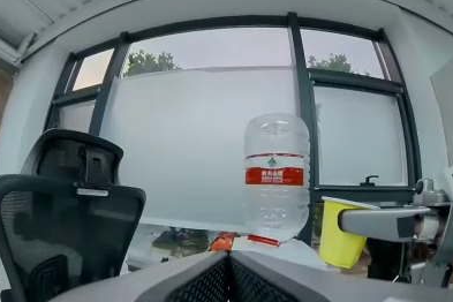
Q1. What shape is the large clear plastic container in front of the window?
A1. It is roughly cylindrical, with rounded edges.

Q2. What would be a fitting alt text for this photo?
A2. A robot gripper's view of an office area with a mesh chair and a big plastic bottle by a window.

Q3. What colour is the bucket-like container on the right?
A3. Bright yellow

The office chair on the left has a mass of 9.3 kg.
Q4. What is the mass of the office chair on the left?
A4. 9.3 kg

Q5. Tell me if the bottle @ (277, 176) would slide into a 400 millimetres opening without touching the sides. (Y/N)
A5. Y.

